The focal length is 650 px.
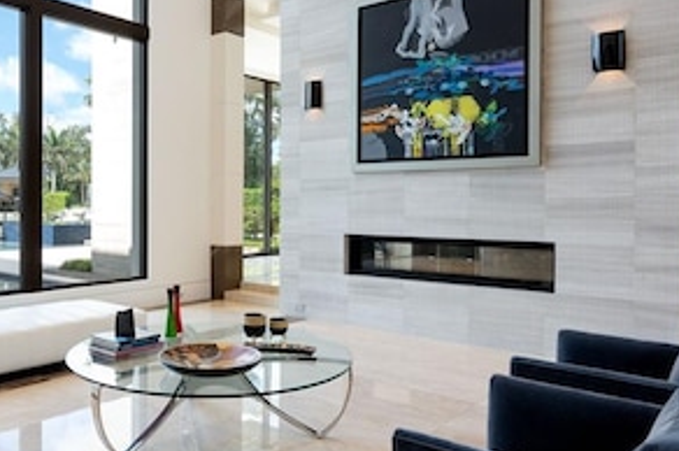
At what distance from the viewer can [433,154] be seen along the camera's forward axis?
5.33 metres

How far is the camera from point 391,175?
556 centimetres

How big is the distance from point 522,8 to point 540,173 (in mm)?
1202

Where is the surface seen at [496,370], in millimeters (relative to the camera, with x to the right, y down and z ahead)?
(996, 964, 4638)

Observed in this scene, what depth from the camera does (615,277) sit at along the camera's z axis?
476cm

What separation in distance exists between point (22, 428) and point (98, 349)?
25.2 inches

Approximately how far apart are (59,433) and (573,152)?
3810 millimetres

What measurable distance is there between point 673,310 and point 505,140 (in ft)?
4.98

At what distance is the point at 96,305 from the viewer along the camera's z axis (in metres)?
4.49

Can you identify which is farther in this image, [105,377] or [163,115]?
[163,115]

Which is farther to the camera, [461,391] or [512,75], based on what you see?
[512,75]

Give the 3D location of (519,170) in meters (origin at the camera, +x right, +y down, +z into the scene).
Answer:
(1.26, -0.41, 5.07)

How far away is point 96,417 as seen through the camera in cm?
279

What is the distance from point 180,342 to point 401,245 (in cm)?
287

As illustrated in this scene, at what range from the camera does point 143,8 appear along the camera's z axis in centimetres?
621

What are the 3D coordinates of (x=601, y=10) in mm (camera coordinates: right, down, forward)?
(1708, -1460, 4770)

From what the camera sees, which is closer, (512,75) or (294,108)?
(512,75)

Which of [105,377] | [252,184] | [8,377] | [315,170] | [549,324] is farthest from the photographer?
[252,184]

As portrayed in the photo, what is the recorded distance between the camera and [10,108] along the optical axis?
5.02 metres

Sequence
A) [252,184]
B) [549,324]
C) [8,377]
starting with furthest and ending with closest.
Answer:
[252,184], [549,324], [8,377]

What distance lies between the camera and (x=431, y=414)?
3.62 meters

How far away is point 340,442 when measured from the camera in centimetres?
313

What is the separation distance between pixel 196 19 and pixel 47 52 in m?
1.88
